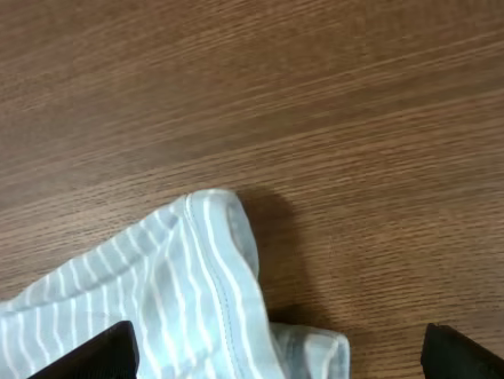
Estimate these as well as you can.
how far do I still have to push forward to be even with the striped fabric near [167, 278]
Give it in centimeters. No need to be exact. 7 cm
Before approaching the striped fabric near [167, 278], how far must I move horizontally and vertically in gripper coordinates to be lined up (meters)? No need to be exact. left: 0.06 m and down: 0.03 m
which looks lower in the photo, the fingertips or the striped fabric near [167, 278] the fingertips
